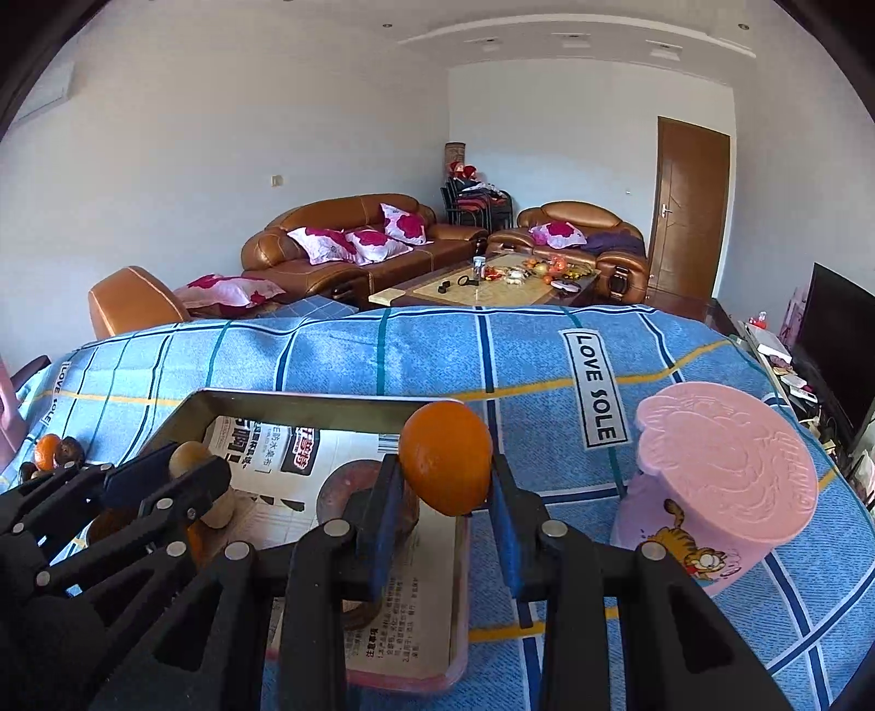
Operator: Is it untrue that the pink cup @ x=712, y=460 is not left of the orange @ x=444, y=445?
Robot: No
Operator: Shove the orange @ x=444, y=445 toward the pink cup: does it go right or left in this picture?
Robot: Right
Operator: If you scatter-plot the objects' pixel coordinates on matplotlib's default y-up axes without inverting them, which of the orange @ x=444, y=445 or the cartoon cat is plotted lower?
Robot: The orange
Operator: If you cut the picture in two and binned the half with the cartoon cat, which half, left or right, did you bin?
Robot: Right
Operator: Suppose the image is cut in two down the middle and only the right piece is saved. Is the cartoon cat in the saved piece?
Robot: Yes
